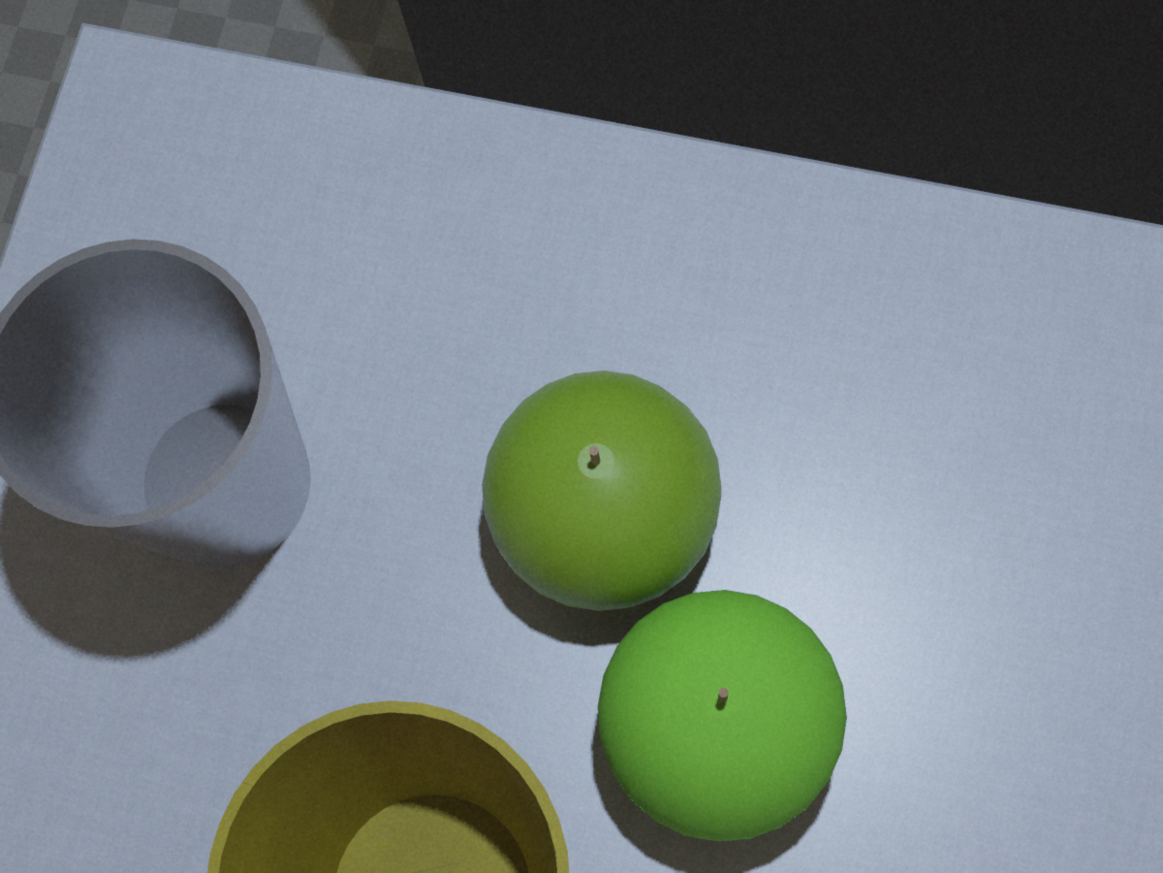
closest between the spot at pixel (235,533) and the spot at pixel (851,73)	The spot at pixel (235,533).
camera-to-spot at pixel (536,836) distance	478 mm.
range to the cup at (150,404)	550 mm.
lens-to-spot at pixel (874,804) distance	524 mm.
depth to the spot at pixel (10,404)	479 mm.
estimated depth of the spot at pixel (710,519)	509 mm.
direct distance the cup at (150,404)–the spot at pixel (874,804)	248 mm.
